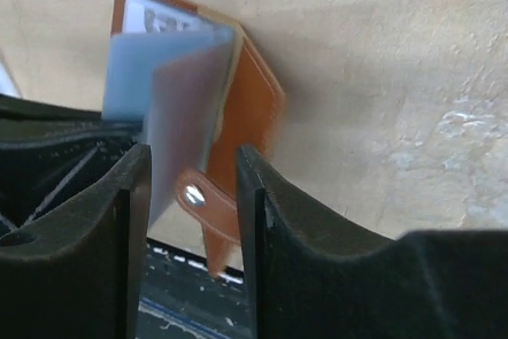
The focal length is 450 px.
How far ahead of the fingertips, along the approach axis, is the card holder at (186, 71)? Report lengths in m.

Approx. 0.058 metres.

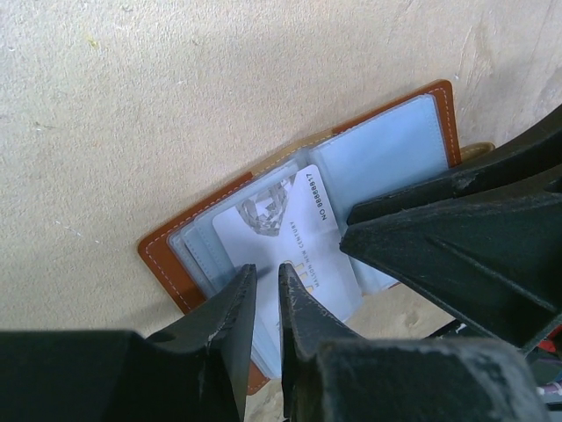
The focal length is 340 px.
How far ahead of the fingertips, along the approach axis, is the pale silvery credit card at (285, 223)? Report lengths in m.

Approx. 0.019 metres.

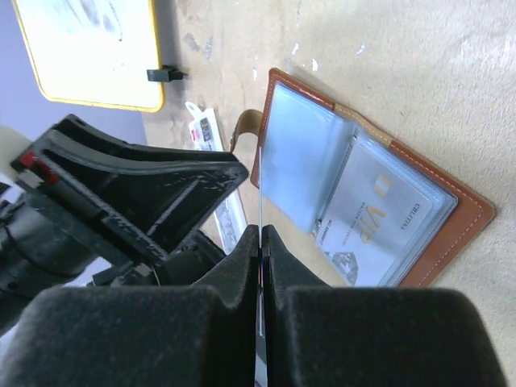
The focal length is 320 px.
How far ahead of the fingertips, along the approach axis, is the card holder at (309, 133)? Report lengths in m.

Approx. 0.081 metres.

